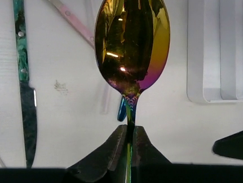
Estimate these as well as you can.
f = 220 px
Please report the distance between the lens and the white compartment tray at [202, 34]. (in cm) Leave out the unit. 38.8
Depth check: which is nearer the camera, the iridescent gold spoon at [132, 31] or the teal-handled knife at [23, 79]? iridescent gold spoon
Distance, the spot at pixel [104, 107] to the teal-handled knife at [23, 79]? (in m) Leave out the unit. 0.118
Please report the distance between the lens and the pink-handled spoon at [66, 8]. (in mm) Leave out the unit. 315
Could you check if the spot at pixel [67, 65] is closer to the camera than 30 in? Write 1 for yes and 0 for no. 1
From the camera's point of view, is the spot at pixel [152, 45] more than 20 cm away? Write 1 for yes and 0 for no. 0
